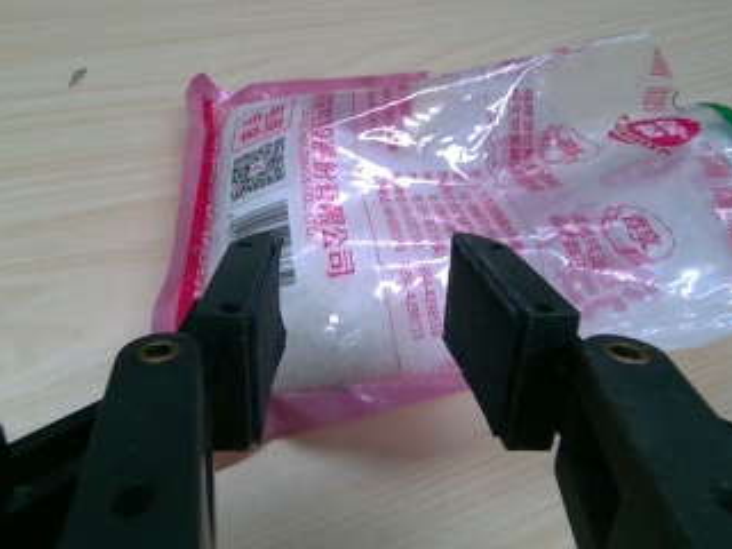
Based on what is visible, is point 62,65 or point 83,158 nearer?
point 83,158

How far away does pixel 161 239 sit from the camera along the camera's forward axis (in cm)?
18.2

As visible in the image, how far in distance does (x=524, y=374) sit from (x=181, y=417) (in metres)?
0.051

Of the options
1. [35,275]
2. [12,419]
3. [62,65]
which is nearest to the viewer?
[12,419]

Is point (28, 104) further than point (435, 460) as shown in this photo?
Yes

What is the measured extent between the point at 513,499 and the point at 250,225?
4.44 inches

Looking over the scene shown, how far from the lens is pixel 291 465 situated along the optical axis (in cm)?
14.2

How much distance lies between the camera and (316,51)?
0.885 ft

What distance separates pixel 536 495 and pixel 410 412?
43mm

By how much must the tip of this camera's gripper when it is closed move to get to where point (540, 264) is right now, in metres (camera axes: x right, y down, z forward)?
(0.045, -0.005, 0.028)

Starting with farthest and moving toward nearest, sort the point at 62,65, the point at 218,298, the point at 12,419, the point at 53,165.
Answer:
the point at 62,65
the point at 53,165
the point at 12,419
the point at 218,298

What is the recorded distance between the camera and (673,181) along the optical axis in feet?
0.525

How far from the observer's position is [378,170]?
6.36 inches

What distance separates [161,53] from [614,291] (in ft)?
0.781

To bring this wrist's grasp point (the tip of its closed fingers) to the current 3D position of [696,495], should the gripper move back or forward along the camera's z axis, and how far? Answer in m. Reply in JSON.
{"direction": "back", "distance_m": 0.062}

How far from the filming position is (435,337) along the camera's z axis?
0.452 ft

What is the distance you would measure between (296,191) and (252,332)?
0.082 metres

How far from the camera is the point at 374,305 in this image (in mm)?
139

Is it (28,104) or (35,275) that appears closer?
(35,275)

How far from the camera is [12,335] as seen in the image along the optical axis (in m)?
0.152

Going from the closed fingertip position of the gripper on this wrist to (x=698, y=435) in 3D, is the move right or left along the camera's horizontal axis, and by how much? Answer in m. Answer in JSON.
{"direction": "right", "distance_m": 0.035}

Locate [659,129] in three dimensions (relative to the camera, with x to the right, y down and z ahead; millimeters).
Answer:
(100, -50, 176)

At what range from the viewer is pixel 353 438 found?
0.150 metres

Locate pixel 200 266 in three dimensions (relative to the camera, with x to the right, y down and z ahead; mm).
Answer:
(-53, -3, 156)

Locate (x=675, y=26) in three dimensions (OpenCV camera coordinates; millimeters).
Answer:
(207, -166, 345)

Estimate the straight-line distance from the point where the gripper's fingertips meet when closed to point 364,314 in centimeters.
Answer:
2.8

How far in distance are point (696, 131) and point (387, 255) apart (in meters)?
0.119
